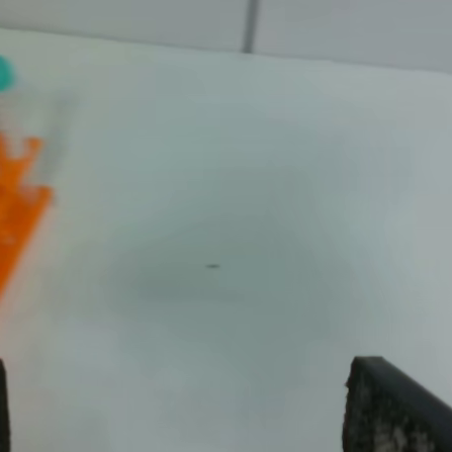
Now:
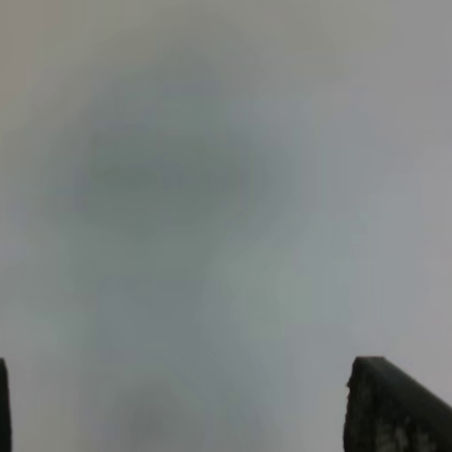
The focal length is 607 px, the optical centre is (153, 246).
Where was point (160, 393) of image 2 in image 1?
out of view
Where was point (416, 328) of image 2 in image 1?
out of view
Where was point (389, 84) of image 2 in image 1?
out of view
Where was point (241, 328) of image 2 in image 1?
out of view
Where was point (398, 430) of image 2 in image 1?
on the gripper
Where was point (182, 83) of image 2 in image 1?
hidden
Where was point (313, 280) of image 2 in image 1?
out of view
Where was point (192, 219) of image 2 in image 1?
out of view
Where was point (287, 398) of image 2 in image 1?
out of view
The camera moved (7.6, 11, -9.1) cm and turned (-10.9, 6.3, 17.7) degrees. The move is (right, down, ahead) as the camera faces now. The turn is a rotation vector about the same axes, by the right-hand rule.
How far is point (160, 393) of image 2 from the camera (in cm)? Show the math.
Match in image 1: out of view, so can't triangulate
Estimated depth: about 34.8 cm
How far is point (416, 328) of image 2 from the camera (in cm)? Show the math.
Match in image 1: out of view, so can't triangulate
Estimated depth: about 34.6 cm
